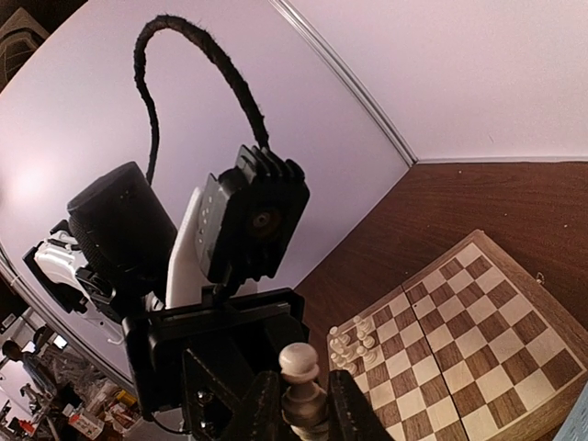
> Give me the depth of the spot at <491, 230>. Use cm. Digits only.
41.2
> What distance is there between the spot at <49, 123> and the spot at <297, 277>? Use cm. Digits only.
74.3
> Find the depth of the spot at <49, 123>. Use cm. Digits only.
56.8
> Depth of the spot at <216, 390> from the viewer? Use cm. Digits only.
10.8
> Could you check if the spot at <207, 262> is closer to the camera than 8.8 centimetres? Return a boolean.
false
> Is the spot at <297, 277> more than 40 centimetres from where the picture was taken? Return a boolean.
true
